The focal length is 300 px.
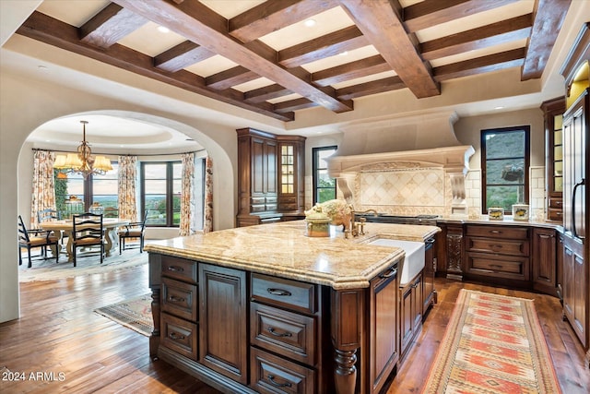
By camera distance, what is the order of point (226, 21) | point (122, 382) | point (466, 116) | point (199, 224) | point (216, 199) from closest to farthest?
point (122, 382)
point (226, 21)
point (466, 116)
point (216, 199)
point (199, 224)

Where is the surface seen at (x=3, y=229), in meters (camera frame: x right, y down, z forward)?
(-2.83, 0.31, 2.94)

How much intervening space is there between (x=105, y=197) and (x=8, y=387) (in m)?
7.50

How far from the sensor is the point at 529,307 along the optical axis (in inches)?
133

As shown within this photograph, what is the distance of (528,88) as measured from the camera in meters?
3.74

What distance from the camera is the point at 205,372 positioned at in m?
2.03

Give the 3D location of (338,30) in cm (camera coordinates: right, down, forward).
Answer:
(41, -154, 281)

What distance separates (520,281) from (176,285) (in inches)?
170

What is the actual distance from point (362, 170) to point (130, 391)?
4.30 m

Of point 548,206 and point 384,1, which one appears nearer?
point 384,1

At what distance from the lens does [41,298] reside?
12.2ft

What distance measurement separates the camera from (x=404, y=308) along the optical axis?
7.32 feet

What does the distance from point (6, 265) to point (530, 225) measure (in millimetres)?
5947

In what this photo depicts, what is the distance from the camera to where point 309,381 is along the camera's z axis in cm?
158

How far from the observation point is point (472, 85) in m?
4.05

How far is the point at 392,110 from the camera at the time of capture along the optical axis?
15.3ft

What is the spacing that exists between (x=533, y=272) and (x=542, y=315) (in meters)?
0.94

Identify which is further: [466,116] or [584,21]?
[466,116]

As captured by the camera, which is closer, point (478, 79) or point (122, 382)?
point (122, 382)

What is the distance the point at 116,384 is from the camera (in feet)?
6.68

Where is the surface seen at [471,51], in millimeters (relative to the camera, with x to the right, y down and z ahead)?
(1875, -1547, 3215)

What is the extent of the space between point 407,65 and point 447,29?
48 cm

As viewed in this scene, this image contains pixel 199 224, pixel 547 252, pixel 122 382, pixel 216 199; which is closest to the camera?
pixel 122 382
